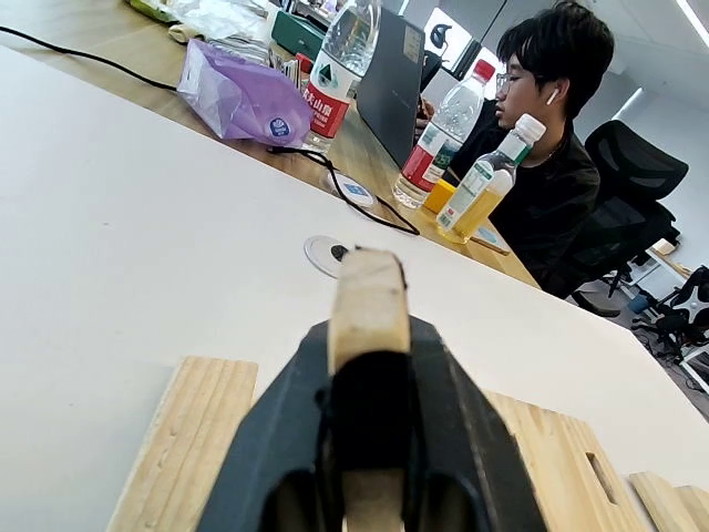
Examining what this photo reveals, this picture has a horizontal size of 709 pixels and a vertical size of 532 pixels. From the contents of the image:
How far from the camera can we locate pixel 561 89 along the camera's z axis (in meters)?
0.776

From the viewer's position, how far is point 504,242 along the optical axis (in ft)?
2.389

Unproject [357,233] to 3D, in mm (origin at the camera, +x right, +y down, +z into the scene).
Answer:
(-10, -68, 385)

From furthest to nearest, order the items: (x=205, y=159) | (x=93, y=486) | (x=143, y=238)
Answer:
(x=205, y=159)
(x=143, y=238)
(x=93, y=486)

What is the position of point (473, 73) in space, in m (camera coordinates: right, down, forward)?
(0.157, -0.321, 0.493)

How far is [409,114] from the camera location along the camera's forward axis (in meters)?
0.640

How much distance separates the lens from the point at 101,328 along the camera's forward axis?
0.169 m

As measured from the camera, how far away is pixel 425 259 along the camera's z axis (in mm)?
431

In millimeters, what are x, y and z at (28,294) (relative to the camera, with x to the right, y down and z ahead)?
(-165, 1, 162)

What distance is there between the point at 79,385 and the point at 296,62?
2.092 ft

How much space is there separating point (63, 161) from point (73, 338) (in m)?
0.153

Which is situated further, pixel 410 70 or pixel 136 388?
pixel 410 70

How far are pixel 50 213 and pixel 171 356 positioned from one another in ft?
0.393

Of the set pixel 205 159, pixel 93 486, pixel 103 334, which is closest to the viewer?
pixel 93 486

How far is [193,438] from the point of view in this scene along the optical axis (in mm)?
139

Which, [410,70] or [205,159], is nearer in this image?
[205,159]

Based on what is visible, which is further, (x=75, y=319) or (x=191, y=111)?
(x=191, y=111)

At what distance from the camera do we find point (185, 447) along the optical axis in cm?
13.6

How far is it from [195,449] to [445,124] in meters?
0.531

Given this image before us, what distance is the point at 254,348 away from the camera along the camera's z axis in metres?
0.207

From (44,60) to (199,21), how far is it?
35.9 cm

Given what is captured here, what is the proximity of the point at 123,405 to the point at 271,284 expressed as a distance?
4.88 inches

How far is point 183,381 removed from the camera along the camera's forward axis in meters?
0.154
